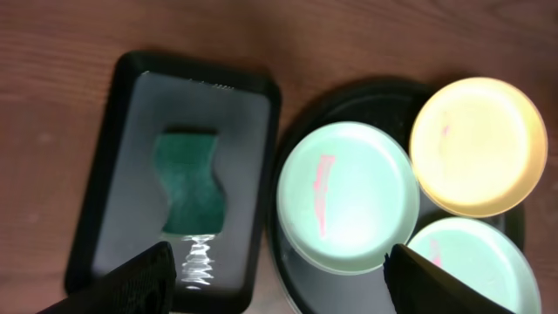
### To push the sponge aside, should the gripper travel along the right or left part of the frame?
left

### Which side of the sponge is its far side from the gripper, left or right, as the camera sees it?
left

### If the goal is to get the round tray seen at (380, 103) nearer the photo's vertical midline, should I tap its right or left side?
right

